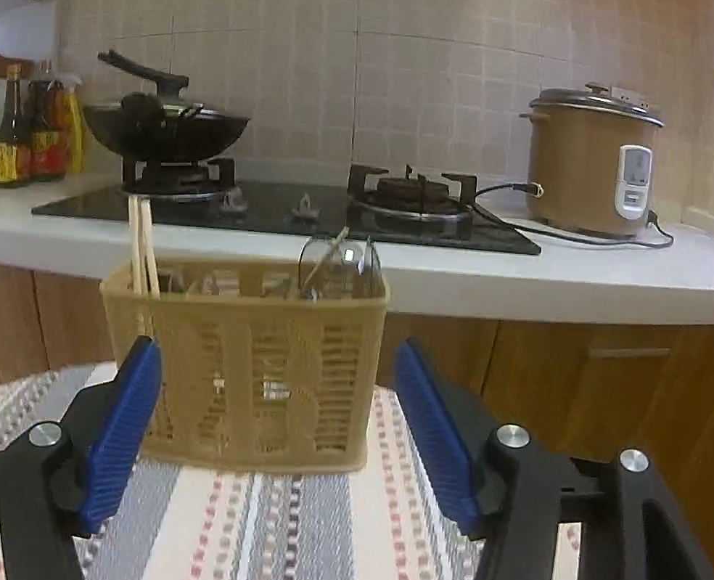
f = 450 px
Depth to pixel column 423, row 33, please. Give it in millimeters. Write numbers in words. eight hundred eighty-three millimetres
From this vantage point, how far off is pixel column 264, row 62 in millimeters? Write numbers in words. nine hundred six millimetres
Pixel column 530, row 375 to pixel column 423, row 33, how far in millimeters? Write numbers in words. seven hundred sixty-eight millimetres
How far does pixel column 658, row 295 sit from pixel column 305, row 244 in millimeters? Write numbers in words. four hundred forty-two millimetres
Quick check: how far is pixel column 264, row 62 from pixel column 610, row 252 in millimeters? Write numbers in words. eight hundred twelve millimetres
